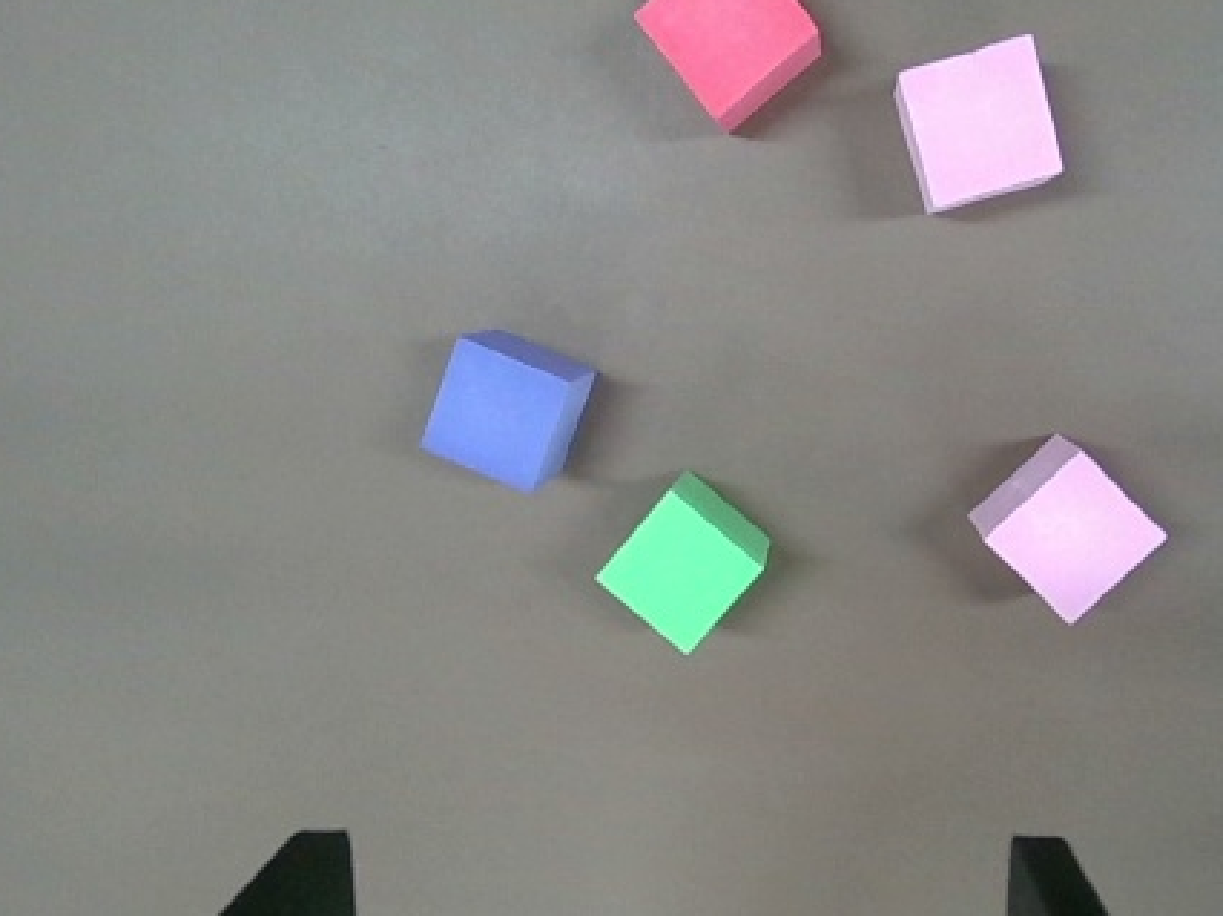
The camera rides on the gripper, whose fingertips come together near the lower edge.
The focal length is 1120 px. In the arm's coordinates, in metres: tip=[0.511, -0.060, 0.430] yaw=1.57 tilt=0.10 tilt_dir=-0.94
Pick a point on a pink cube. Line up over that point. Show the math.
Pink cube: pixel (1063, 524)
Going straight down, the gripper lands at: (799, 475)
Gap right in the picture ≈ 0.127 m
Gap up in the picture ≈ -0.015 m
Picture right, in the arm's axes = (cos(yaw), sin(yaw)) = (cos(1.57), sin(1.57)) = (0.001, 1.000)
Picture up, in the arm's axes = (-sin(yaw), cos(yaw)) = (-1.000, 0.001)
Move = gap right · picture right + gap up · picture up = 0.127 · (0.001, 1.000) + (-0.015) · (-1.000, 0.001) = (0.015, 0.127) m
New position = tip + move = (0.511, -0.060) + (0.015, 0.127) = (0.526, 0.067) m
Distance to move = √(0.015² + 0.127²) = 0.128 m
Lined up before moving (within 0.02 m)? 0.128 ≥ 0.02, so no
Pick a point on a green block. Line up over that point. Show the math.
Green block: pixel (693, 555)
Going straight down, the gripper lands at: (799, 475)
Gap right in the picture ≈ -0.050 m
Gap up in the picture ≈ -0.030 m
Picture right, in the arm's axes = (cos(yaw), sin(yaw)) = (cos(1.57), sin(1.57)) = (0.001, 1.000)
Picture up, in the arm's axes = (-sin(yaw), cos(yaw)) = (-1.000, 0.001)
Move = gap right · picture right + gap up · picture up = -0.050 · (0.001, 1.000) + (-0.030) · (-1.000, 0.001) = (0.030, -0.050) m
New position = tip + move = (0.511, -0.060) + (0.030, -0.050) = (0.541, -0.110) m
Distance to move = √(0.030² + (-0.050)²) = 0.058 m
Lined up before moving (within 0.02 m)? 0.058 ≥ 0.02, so no
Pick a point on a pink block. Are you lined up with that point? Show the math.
Pink block: pixel (730, 30)
Going straight down, the gripper lands at: (799, 475)
Gap right in the picture ≈ -0.026 m
Gap up in the picture ≈ 0.213 m
Picture right, in the arm's axes = (cos(yaw), sin(yaw)) = (cos(1.57), sin(1.57)) = (0.001, 1.000)
Picture up, in the arm's axes = (-sin(yaw), cos(yaw)) = (-1.000, 0.001)
Move = gap right · picture right + gap up · picture up = -0.026 · (0.001, 1.000) + 0.213 · (-1.000, 0.001) = (-0.213, -0.026) m
New position = tip + move = (0.511, -0.060) + (-0.213, -0.026) = (0.298, -0.086) m
Distance to move = √((-0.213)² + (-0.026)²) = 0.215 m
Lined up (within 0.02 m)? 0.215 ≥ 0.02, so no
